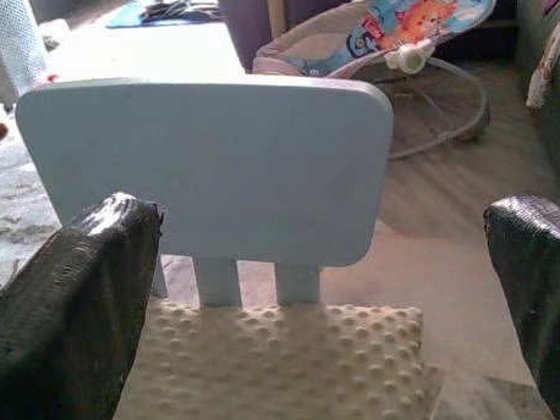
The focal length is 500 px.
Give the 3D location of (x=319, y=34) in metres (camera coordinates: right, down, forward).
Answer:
(0.123, -0.538, 1.503)

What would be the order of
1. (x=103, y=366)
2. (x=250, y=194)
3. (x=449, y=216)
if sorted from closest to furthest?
1. (x=103, y=366)
2. (x=250, y=194)
3. (x=449, y=216)

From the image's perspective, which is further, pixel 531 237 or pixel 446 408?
pixel 446 408

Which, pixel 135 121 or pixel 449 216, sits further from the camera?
pixel 449 216

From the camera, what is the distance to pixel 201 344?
51.7 cm

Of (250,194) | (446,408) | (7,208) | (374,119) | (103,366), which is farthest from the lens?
(7,208)

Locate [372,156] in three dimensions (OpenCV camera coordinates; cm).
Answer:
(8.3, -4.8, 44.8)

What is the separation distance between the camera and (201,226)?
1.734 feet

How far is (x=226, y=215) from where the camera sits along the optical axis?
1.685ft

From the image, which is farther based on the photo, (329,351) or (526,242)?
(329,351)

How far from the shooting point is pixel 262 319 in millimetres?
533

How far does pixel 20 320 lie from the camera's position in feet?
0.20

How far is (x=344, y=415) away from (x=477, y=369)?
0.57 meters

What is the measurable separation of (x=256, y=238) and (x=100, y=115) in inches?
7.70

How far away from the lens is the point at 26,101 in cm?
49.5

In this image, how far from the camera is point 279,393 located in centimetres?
46.9

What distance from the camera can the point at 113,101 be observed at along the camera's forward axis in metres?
0.47

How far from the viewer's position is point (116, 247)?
0.08 meters

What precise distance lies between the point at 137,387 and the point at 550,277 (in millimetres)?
472

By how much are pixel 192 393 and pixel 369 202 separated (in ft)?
0.80

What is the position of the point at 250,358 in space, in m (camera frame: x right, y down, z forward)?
(-0.029, 0.144, 0.498)

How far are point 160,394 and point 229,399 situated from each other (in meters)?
0.07

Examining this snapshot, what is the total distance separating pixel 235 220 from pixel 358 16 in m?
1.18
